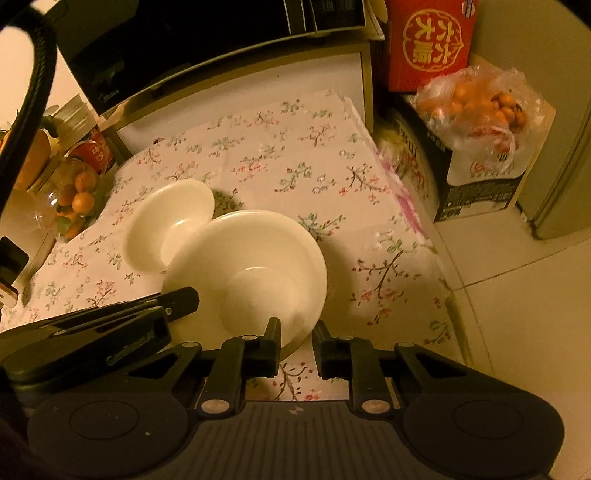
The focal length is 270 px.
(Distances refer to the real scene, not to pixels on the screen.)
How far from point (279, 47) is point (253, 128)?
0.163 metres

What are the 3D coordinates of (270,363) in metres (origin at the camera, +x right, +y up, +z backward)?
(-0.010, -0.036, -0.090)

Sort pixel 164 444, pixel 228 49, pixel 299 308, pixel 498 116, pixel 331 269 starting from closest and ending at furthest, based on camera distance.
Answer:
pixel 164 444
pixel 299 308
pixel 331 269
pixel 228 49
pixel 498 116

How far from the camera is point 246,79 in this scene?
36.8 centimetres

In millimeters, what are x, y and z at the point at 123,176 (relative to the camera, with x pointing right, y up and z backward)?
(-292, 140, -378)

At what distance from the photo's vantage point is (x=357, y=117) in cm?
34.8

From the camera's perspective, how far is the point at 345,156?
0.298 m

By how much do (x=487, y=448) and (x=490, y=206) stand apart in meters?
0.694

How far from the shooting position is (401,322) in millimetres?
195

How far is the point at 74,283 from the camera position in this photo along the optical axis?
286 mm

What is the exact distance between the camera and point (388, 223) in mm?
240

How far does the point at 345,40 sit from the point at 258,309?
444 mm

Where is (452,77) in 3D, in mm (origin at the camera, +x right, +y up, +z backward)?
(331, 388, -417)

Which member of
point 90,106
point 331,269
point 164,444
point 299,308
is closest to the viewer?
point 164,444

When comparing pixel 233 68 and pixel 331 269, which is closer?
pixel 331 269

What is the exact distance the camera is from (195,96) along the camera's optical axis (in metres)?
0.376

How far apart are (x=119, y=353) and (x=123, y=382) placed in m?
0.037

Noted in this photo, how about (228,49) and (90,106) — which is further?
(90,106)

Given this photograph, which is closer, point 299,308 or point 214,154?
point 299,308

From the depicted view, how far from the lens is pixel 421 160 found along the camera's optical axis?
539 mm

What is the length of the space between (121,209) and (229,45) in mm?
282

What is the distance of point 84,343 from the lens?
0.068m

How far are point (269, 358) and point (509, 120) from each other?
2.008ft
